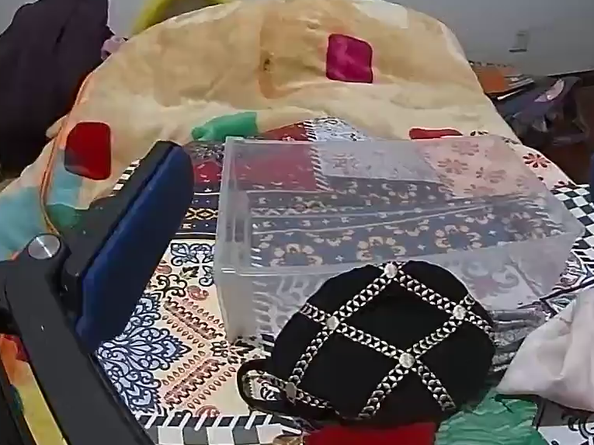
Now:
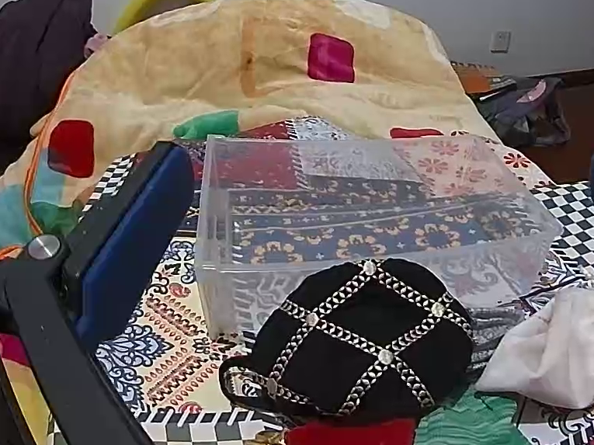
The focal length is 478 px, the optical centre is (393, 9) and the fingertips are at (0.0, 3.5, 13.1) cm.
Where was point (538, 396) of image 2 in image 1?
[559, 399]
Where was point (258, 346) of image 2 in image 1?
[278, 350]
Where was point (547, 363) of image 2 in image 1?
[569, 365]
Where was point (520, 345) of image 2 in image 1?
[542, 347]
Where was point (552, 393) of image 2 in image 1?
[573, 395]
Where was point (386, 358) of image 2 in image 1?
[407, 361]
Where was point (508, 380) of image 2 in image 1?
[529, 383]
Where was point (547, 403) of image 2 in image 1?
[568, 406]
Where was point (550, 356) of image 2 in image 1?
[571, 359]
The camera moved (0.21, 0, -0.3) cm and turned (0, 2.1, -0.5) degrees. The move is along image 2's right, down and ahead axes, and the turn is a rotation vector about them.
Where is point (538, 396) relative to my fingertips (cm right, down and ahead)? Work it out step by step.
Match in image 1: (559, 399)
Lens distortion: too large to triangulate
Depth by eye ≈ 19.8 cm
Right of the camera ≈ 8.4 cm
Down from the camera ≈ 22.2 cm
From the fingertips = (right, down, depth) − fingertips = (8.4, 22.2, 19.8) − (0.0, 3.5, 13.1) = (8.4, 18.7, 6.7) cm
Would the fingertips close on that exact spot? no
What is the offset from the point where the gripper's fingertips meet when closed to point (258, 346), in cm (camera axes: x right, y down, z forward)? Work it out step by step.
Match in image 1: (278, 350)
Lens distortion: too large to triangulate
Depth by eye ≈ 22.1 cm
Right of the camera ≈ -7.9 cm
Down from the camera ≈ 19.8 cm
From the fingertips = (right, down, depth) − fingertips = (-7.9, 19.8, 22.1) − (0.0, 3.5, 13.1) = (-7.9, 16.3, 9.0) cm
Would the fingertips close on that exact spot? no
